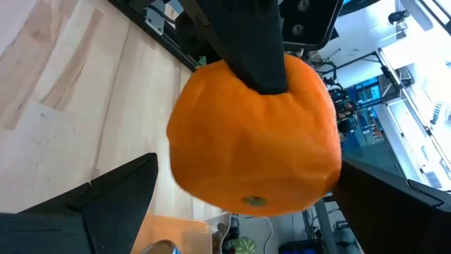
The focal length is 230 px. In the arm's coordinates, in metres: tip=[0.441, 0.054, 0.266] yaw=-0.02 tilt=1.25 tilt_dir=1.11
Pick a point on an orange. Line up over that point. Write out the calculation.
Orange: pixel (254, 134)
Where the gripper would land: (29, 241)
Offset right in the picture: about -0.033 m (measured in the arm's xy plane; from this camera angle, the point appears right of the landing spot)
Offset up in the picture: about -0.012 m (measured in the arm's xy plane; from this camera angle, the point appears above the landing spot)
Picture right, in the arm's axes = (cos(yaw), sin(yaw)) = (cos(-0.02), sin(-0.02)) = (1.000, -0.020)
Picture up, in the arm's axes = (-sin(yaw), cos(yaw)) = (0.020, 1.000)
Move = offset right * picture right + offset up * picture up = -0.033 * (1.000, -0.020) + (-0.012) * (0.020, 1.000) = (-0.033, -0.011) m
Goal = tip + move = (0.441, 0.054) + (-0.033, -0.011) = (0.408, 0.043) m
Length of the move = sqrt((-0.033)^2 + (-0.011)^2) = 0.035 m
Lined up before the move (within 0.02 m)? 0.035 >= 0.02, so no
